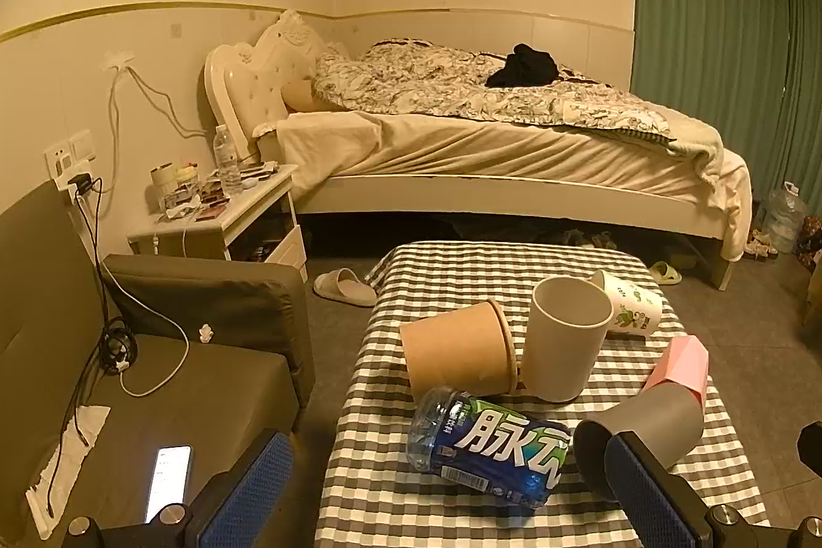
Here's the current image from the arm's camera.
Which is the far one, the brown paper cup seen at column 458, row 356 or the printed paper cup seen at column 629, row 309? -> the printed paper cup
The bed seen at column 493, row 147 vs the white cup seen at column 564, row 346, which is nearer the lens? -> the white cup
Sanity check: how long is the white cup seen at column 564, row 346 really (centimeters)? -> 11.6 cm
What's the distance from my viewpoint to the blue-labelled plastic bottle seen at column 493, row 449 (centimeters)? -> 24.5 cm
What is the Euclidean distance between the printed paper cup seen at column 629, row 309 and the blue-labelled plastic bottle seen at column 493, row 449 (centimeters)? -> 24.2 cm
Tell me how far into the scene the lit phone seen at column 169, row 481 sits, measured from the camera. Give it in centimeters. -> 44.3 cm
